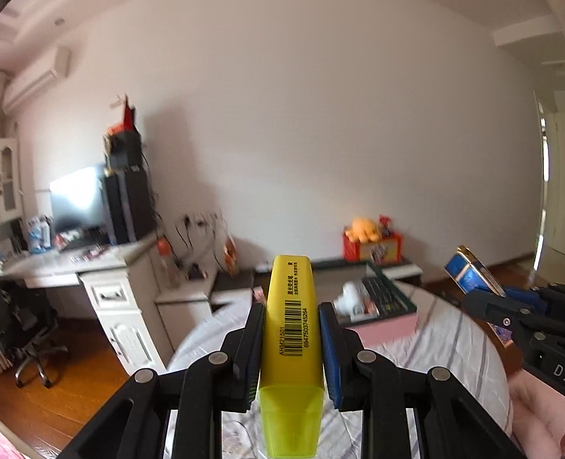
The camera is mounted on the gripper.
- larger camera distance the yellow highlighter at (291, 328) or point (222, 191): point (222, 191)
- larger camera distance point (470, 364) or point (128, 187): point (128, 187)
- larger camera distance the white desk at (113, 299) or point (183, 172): point (183, 172)
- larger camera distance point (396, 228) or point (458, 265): point (396, 228)
